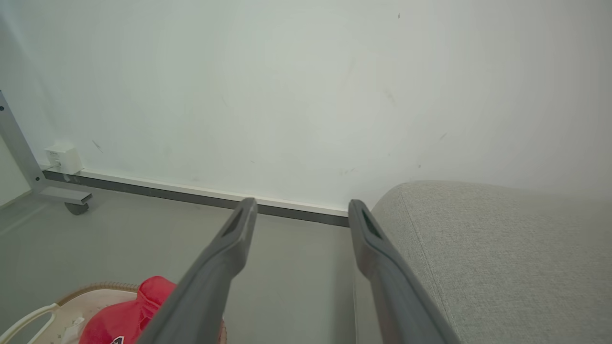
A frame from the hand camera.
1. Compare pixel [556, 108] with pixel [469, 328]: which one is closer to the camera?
pixel [469, 328]
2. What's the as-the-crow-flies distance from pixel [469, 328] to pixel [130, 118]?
907 mm
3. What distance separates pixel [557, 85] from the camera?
493 mm
